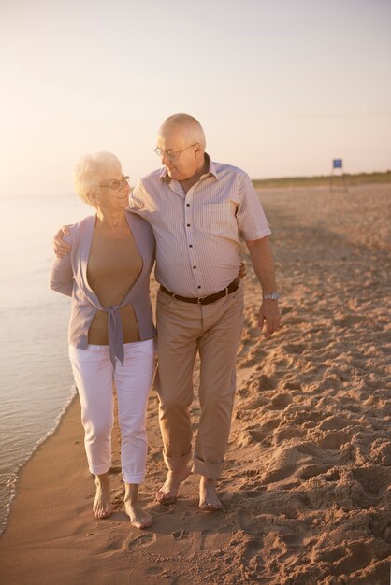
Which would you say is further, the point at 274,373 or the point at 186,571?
the point at 274,373

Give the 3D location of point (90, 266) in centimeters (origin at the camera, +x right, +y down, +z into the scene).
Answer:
(-56, -14, 339)

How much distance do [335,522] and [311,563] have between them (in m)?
0.32

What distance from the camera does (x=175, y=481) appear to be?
3711 mm

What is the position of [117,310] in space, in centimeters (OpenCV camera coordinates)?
(-42, 10, 340)

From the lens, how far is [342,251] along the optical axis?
1331 cm

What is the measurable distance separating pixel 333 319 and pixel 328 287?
7.12 feet

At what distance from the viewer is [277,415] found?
4.62 metres

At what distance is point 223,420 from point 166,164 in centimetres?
147

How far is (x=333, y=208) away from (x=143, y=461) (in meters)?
25.5

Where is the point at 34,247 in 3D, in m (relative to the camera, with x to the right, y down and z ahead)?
(-6.01, -1.69, 23.55)

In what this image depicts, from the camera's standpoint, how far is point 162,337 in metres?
3.59

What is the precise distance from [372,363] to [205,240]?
2611 millimetres

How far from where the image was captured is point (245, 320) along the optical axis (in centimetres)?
783

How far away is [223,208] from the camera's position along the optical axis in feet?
11.4

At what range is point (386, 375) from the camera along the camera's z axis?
17.0ft

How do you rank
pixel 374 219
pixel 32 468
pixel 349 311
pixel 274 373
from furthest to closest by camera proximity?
pixel 374 219, pixel 349 311, pixel 274 373, pixel 32 468

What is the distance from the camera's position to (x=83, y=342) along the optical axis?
3.42m

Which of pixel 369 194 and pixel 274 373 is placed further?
pixel 369 194

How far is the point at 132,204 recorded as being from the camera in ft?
12.1

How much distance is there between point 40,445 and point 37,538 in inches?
60.9

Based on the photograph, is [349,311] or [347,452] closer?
[347,452]

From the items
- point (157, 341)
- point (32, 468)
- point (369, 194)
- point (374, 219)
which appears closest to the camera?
point (157, 341)
